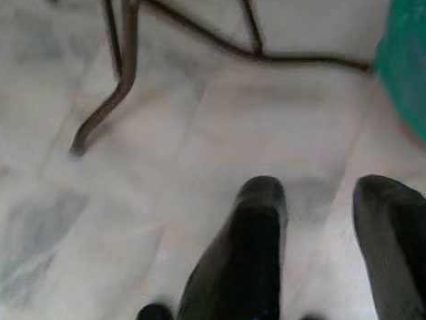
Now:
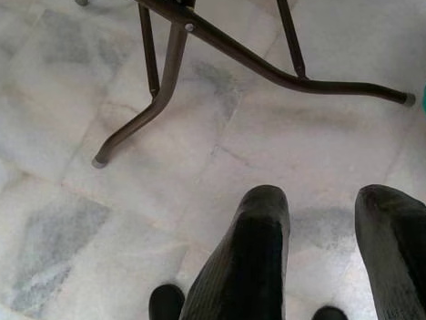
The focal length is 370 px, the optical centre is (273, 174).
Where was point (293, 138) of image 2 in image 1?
[262, 114]
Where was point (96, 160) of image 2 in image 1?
[72, 149]
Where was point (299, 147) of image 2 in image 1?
[268, 123]
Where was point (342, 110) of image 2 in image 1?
[308, 85]
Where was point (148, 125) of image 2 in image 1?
[122, 113]
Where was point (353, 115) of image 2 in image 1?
[319, 88]
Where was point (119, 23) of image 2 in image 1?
[89, 18]
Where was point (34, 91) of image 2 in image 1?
[9, 89]
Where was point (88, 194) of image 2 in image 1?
[67, 184]
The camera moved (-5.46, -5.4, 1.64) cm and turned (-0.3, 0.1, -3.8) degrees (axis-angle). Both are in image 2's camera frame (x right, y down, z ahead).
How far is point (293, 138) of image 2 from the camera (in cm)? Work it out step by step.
Same point in image 1: (262, 114)
Lens distortion: small
Corrected for the turn = (262, 114) rotated by (0.3, -0.1, 3.8) degrees = (265, 111)
Shift in x = 265 - 293 = -28 px
Pixels from centre = 265 - 273 = -8 px
Depth = (focal length * move right - pixels from centre * move ahead) / shift = (370 * (-5.46) - (-8) * 1.64) / (-28) = (-2020.2 - (-13.12)) / (-28) = -2007.08 / (-28) = 71.7 cm
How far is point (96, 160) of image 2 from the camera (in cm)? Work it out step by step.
Same point in image 1: (72, 149)
Lens distortion: small
Corrected for the turn = (72, 149) rotated by (0.3, -0.1, 3.8) degrees = (73, 134)
Shift in y = 134 - 160 = -26 px
Pixels from centre = 134 - 174 = -40 px
Depth = (focal length * move down - pixels from centre * move ahead) / shift = (370 * (-5.4) - (-40) * 1.64) / (-26) = (-1998 - (-65.6)) / (-26) = -1932.4 / (-26) = 74.3 cm
